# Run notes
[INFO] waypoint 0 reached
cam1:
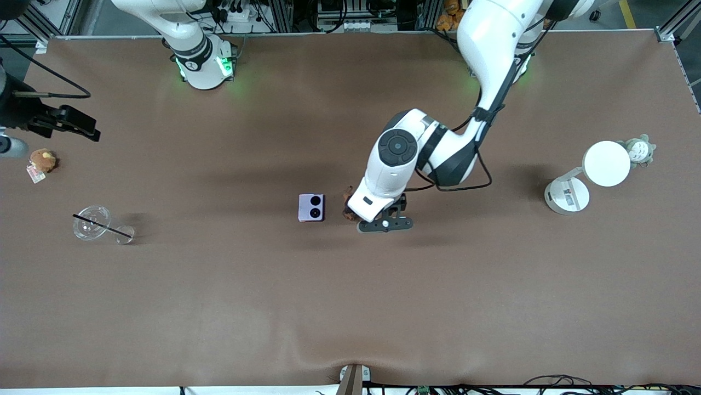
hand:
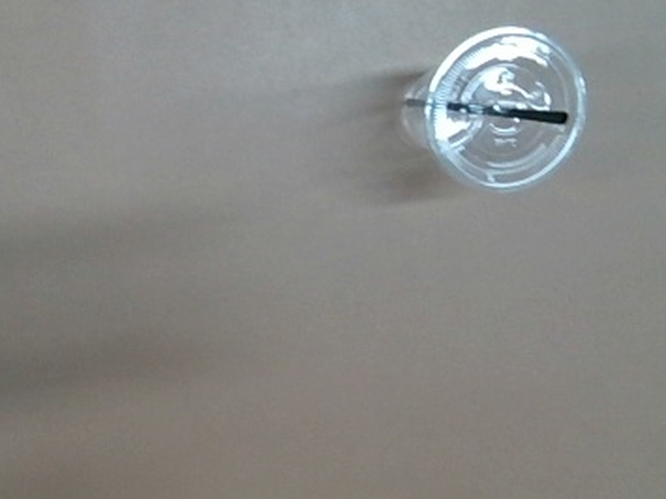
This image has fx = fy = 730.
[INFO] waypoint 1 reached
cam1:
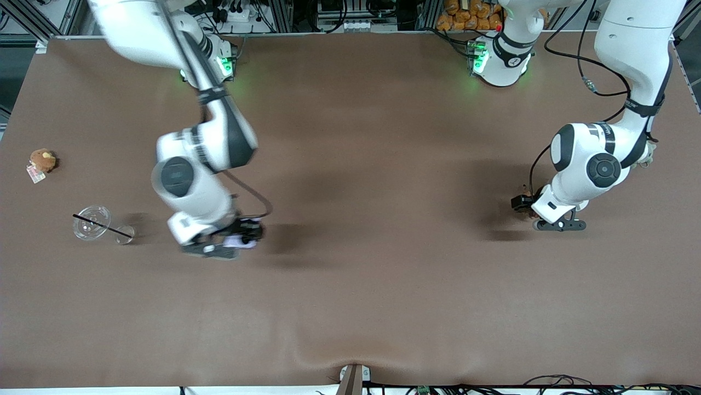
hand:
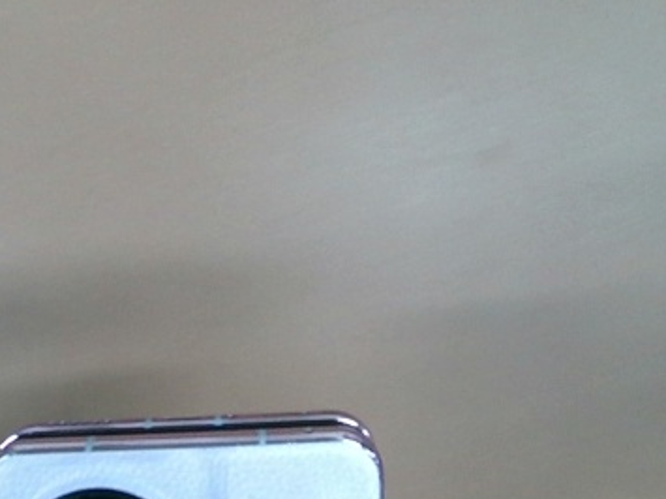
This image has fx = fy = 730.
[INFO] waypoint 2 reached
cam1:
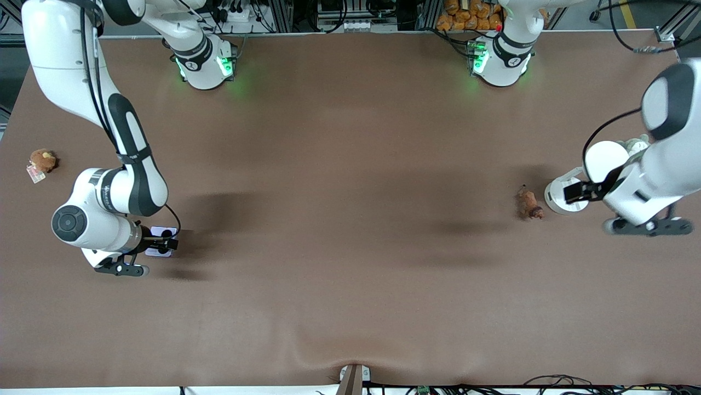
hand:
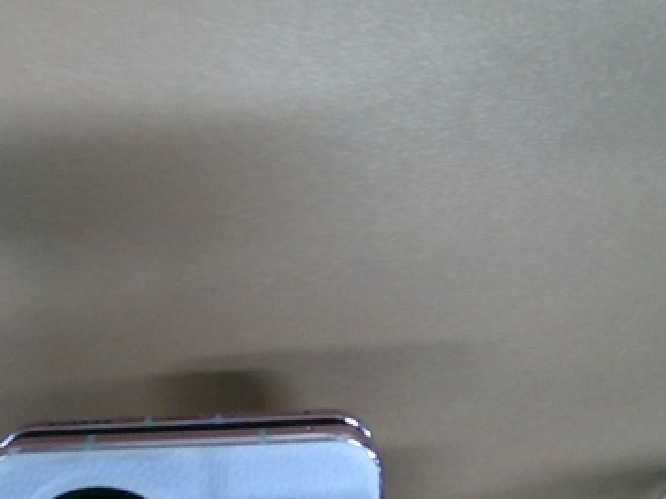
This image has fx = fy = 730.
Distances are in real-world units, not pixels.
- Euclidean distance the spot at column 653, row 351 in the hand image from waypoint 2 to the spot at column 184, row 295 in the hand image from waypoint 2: 11.7 cm
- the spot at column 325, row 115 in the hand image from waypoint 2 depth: 16.8 cm
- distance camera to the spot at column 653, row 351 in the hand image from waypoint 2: 19.0 cm
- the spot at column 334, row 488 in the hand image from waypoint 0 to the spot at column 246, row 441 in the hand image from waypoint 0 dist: 9.1 cm
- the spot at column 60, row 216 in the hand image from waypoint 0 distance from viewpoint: 56.5 cm
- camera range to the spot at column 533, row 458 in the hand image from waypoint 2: 19.0 cm
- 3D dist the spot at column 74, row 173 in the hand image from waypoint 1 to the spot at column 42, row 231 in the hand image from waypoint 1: 2.8 cm
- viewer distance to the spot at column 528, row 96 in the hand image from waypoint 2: 17.5 cm
